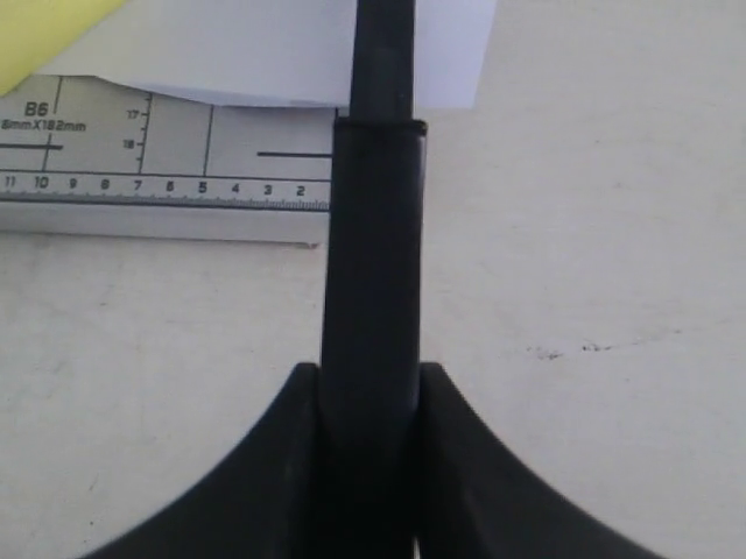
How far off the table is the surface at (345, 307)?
It's 5 inches up.
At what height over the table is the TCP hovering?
I'd estimate 3 inches.
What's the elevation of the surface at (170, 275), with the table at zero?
It's 0 inches up.
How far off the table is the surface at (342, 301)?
Its height is 5 inches.
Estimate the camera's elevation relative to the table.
It's 8 inches up.
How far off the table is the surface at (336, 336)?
Its height is 5 inches.
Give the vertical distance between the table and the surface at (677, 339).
It's 0 inches up.
